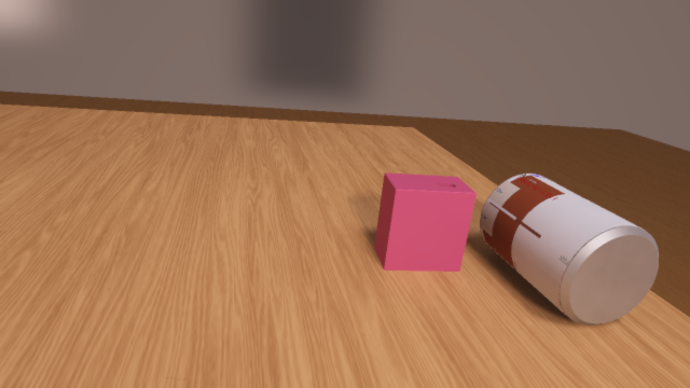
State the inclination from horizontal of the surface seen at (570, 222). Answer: 37 deg
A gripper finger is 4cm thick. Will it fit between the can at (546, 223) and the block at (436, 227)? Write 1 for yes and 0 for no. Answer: 0
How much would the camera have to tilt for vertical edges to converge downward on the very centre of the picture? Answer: 69 deg
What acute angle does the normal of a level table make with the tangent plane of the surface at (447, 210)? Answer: 0 deg
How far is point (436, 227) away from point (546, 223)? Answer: 8cm
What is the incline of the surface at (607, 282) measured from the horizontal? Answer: 90 deg
